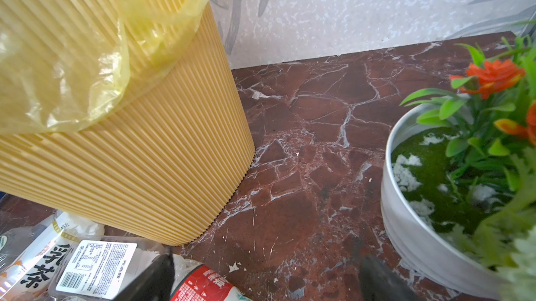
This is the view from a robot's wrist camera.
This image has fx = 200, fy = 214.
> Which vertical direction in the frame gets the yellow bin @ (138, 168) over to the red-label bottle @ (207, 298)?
Down
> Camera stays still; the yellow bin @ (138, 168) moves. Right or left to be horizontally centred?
Right
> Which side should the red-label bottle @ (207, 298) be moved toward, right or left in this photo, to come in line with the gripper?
Right
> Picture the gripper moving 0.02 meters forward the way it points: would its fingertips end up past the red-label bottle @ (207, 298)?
No
